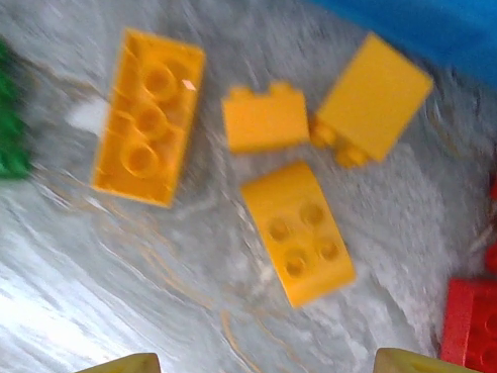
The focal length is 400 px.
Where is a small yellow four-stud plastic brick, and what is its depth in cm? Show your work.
Location: (261, 121)
Edges: (224, 122), (306, 112)
Span in pixels = sqrt((306 - 224)^2 + (122 - 112)^2) = 83 px
Physical span: about 3.2 cm
Depth = focal length * physical span / span in pixels = 400 * 3.2 / 83 = 15.4 cm
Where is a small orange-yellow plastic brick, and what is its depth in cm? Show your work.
Location: (158, 81)
Edges: (131, 197), (168, 40)
Span in pixels = sqrt((168 - 131)^2 + (197 - 40)^2) = 161 px
Physical span: about 6.4 cm
Depth = focal length * physical span / span in pixels = 400 * 6.4 / 161 = 15.9 cm
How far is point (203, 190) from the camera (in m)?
0.182
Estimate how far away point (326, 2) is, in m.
0.154
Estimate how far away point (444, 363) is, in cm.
8.2
